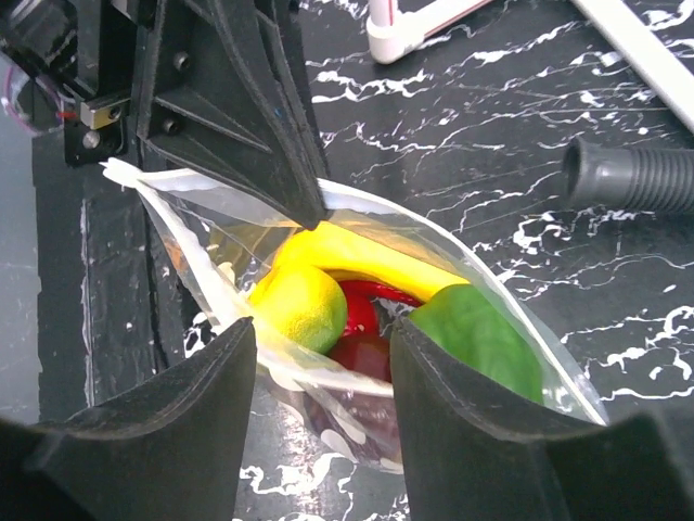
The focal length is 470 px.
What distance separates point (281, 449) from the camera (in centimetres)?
38.8

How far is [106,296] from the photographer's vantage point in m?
0.450

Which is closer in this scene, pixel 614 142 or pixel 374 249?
pixel 374 249

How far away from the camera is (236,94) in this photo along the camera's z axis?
0.175m

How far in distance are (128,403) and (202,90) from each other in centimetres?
13.7

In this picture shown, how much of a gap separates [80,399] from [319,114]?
0.357m

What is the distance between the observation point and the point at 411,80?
473 mm

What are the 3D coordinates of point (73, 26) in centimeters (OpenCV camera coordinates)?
(-25.5, -21.8, 42.6)

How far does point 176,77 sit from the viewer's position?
0.176 m

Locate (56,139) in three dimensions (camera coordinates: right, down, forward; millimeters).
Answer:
(-327, -136, 514)

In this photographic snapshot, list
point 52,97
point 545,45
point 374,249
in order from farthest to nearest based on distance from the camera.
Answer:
point 52,97 → point 545,45 → point 374,249

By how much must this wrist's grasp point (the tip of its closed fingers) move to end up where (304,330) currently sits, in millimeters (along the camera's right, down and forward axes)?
(-16, 18, 111)

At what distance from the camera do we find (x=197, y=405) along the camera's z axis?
0.265ft

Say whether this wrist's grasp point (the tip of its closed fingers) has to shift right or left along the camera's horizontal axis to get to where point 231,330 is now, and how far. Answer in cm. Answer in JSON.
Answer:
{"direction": "left", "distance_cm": 2.4}

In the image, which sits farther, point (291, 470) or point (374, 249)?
point (291, 470)

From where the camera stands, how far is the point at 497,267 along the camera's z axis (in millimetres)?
408

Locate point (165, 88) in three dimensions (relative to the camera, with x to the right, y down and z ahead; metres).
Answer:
(-0.069, -0.065, 0.176)

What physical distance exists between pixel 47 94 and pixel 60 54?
10.3 centimetres

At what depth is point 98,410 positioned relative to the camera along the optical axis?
0.075 meters

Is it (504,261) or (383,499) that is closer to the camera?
(383,499)

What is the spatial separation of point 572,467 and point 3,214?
0.603 meters

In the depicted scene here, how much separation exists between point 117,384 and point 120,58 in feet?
1.112

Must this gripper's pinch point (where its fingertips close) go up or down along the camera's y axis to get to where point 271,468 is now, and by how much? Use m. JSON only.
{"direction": "down", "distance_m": 0.152}

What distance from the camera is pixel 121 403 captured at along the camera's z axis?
8.0cm

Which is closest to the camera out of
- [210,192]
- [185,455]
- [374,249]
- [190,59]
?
[185,455]

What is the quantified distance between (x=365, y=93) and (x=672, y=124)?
0.278 meters

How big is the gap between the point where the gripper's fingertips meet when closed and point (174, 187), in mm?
107
